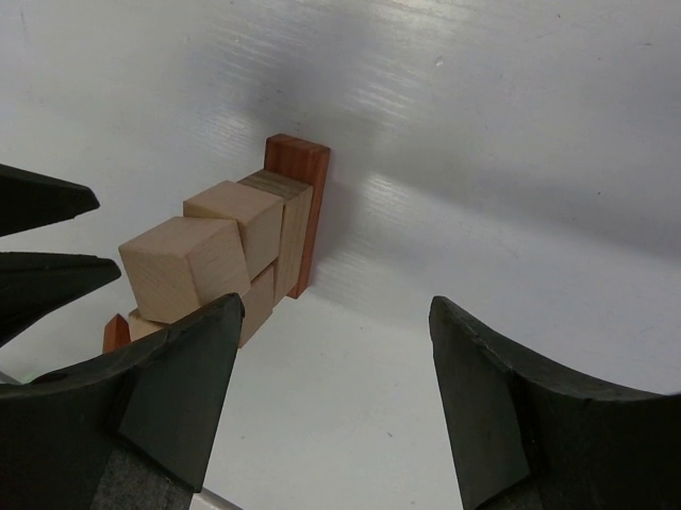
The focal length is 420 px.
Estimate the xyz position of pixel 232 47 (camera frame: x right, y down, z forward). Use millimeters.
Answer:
(-58, -102, 206)

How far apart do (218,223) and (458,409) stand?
10.3 centimetres

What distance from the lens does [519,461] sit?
0.228 feet

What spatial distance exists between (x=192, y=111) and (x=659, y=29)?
0.214 meters

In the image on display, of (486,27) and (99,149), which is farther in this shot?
(99,149)

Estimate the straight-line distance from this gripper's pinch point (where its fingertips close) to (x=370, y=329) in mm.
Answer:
109

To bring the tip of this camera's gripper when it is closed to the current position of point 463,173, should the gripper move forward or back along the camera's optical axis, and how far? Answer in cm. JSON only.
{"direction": "forward", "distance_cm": 4.5}

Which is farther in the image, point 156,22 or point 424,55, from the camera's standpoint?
point 156,22

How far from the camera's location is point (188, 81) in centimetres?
22.3

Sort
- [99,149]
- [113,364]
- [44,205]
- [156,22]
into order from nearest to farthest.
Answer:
1. [113,364]
2. [44,205]
3. [156,22]
4. [99,149]

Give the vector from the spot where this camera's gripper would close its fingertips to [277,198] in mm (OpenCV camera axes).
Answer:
(-25, -42, 29)

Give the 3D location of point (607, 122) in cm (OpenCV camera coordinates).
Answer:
(10.3, -5.2, 16.6)

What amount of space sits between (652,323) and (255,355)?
0.238m

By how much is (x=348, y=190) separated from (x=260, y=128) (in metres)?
0.057

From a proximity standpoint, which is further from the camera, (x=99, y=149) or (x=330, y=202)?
(x=99, y=149)

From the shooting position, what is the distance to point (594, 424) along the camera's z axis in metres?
0.049

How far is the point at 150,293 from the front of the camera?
0.146 metres

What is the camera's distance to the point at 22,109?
275 mm

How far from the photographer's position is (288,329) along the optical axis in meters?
0.277

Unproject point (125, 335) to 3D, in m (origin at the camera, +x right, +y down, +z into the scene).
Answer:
(-0.182, 0.067, 0.337)

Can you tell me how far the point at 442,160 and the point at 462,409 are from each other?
123 mm

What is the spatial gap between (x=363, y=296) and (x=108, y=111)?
0.191 m

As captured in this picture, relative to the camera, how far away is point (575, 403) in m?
0.054

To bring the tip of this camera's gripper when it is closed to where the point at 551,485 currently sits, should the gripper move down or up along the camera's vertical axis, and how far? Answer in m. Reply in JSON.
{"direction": "down", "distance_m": 0.017}

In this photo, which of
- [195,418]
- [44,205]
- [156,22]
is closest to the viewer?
[195,418]

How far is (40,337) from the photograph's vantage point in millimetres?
399

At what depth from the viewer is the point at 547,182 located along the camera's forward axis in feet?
0.600
